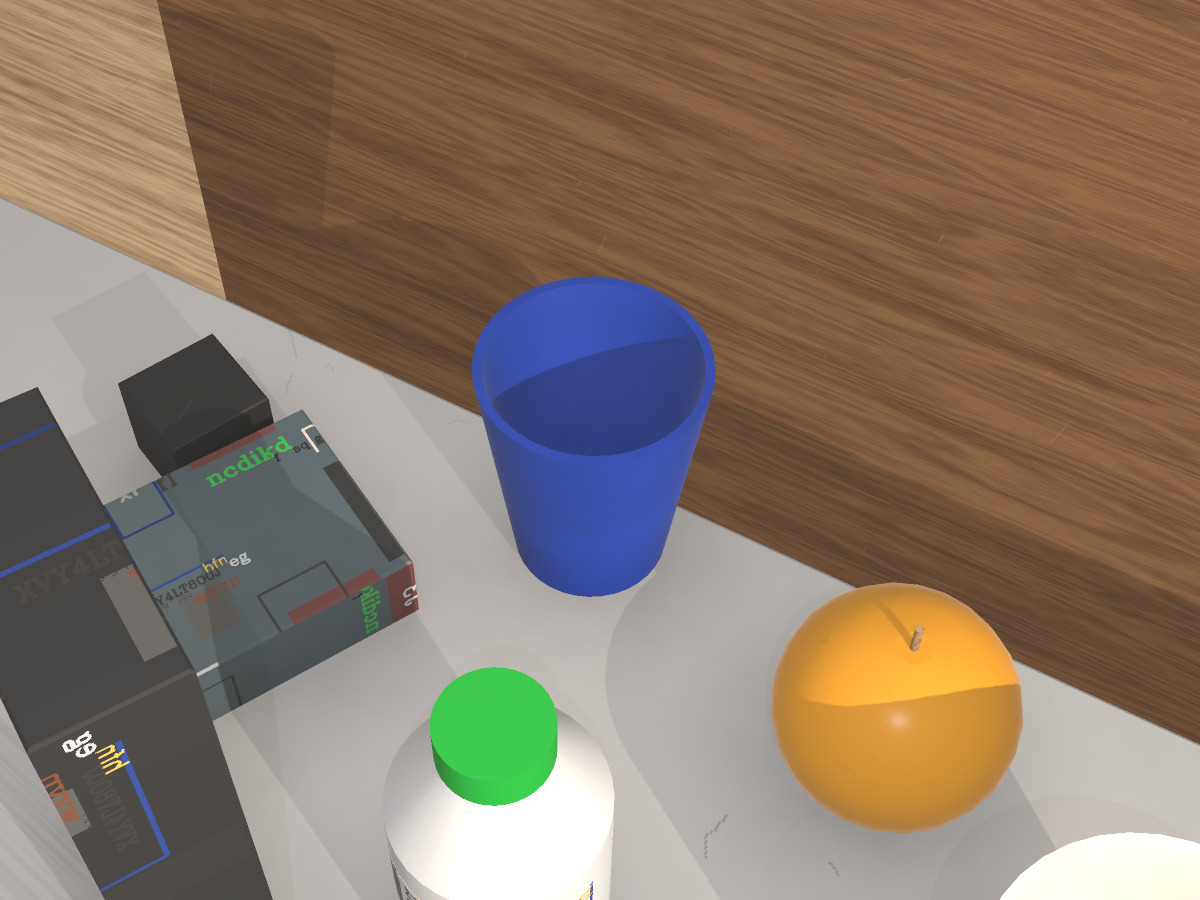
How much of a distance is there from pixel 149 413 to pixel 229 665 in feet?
0.320

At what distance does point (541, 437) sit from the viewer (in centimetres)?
58.6

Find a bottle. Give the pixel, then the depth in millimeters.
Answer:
[499,798], 406 millimeters

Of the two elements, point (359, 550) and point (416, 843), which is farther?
point (359, 550)

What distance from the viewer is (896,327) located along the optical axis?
0.843 m

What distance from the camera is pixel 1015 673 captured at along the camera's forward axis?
20.01 inches

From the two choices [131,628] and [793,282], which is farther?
[793,282]

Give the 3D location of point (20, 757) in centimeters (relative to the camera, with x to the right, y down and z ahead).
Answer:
(-18.1, 9.6, 54.2)

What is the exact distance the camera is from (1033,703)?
560mm

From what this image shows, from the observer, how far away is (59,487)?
378mm

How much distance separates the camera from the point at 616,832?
1.741 feet

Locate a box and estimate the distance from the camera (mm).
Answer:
(265, 560), 553 mm

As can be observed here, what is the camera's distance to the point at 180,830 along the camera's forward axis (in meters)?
0.394

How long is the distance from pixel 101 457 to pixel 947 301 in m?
0.400

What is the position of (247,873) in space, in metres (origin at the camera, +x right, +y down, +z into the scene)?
(-0.087, 0.104, 0.427)

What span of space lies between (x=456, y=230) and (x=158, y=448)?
404mm

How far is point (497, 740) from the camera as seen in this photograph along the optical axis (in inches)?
15.92

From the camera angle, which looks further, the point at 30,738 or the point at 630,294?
the point at 630,294
